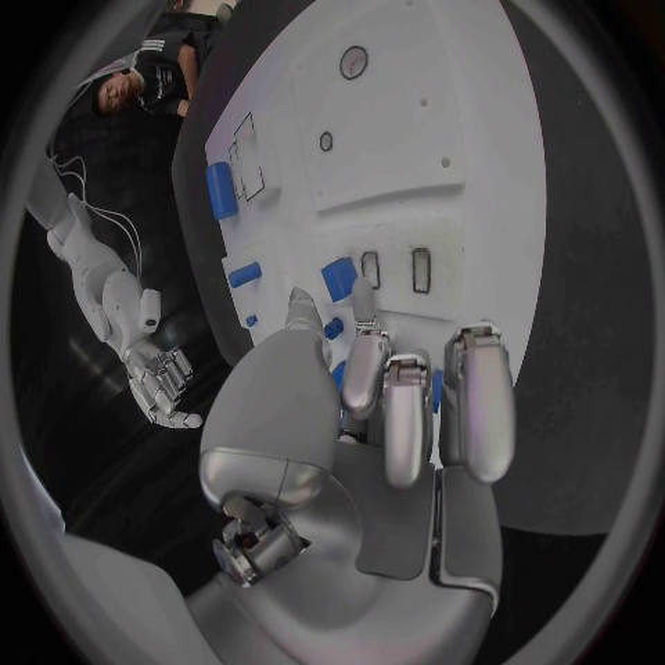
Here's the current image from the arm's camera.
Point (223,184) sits 7 inches from the camera.
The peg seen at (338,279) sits 5 inches from the camera.
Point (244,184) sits 7 inches from the camera.
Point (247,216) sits 8 inches from the camera.
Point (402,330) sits 6 inches from the camera.
